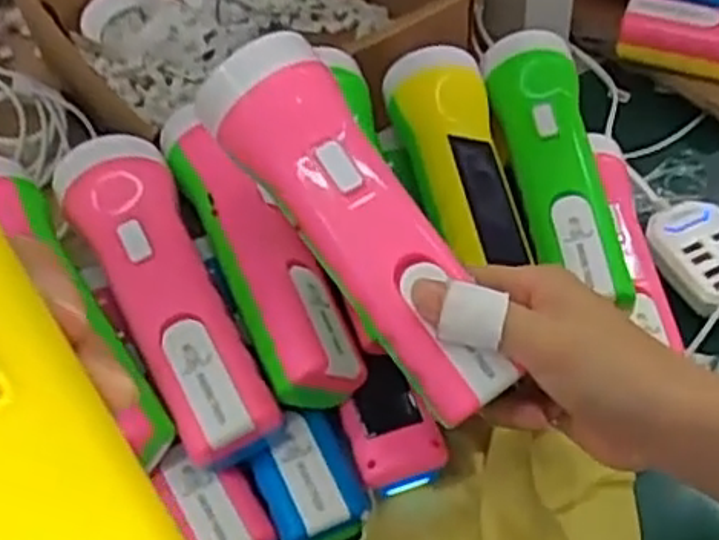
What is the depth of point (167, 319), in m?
0.39
